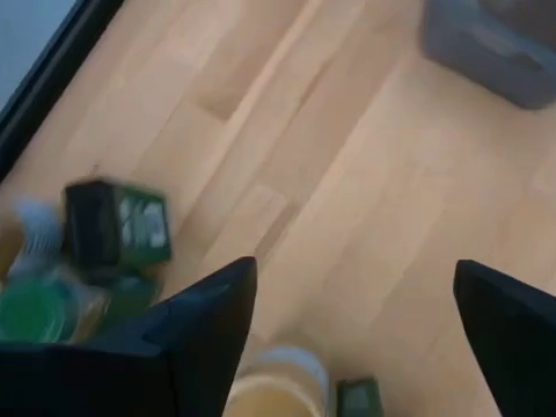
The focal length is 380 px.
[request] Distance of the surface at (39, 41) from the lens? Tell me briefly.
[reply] The surface at (39, 41) sits 35.1 cm from the camera.
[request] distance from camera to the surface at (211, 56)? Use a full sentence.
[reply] The z-distance from the camera to the surface at (211, 56) is 33.7 cm.
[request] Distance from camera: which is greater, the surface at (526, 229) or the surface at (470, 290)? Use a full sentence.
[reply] Seen from the camera, of the surface at (526, 229) and the surface at (470, 290) the further one is the surface at (526, 229).
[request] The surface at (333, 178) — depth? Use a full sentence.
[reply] Judging by eye, the surface at (333, 178) is 30.8 cm from the camera.
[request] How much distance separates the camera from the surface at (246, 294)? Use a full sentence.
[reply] The z-distance from the camera to the surface at (246, 294) is 9.8 cm.
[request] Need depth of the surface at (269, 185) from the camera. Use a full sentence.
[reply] From the lens, the surface at (269, 185) is about 31.7 cm away.
